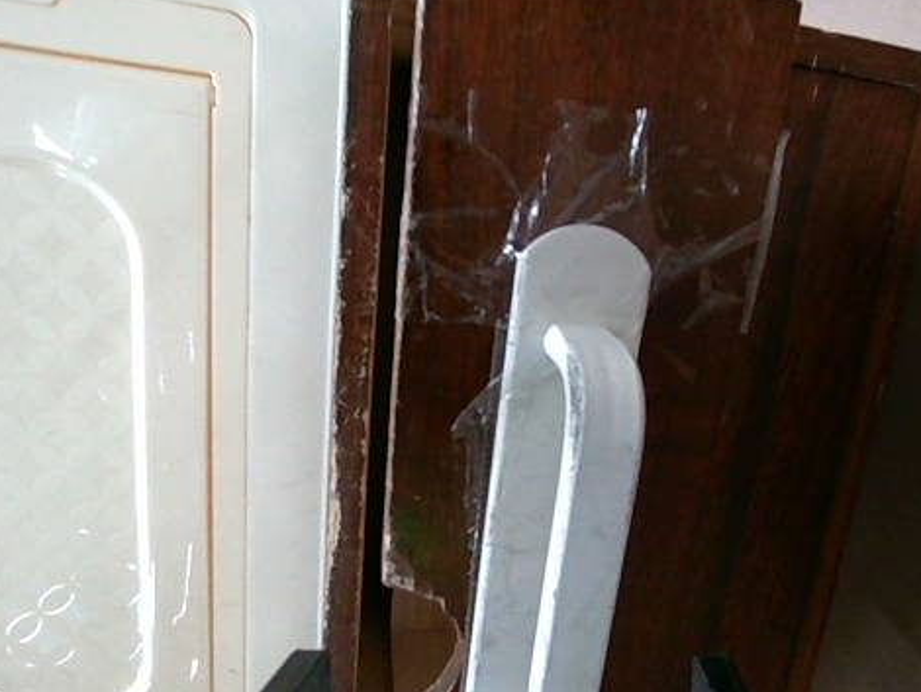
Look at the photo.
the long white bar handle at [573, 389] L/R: right
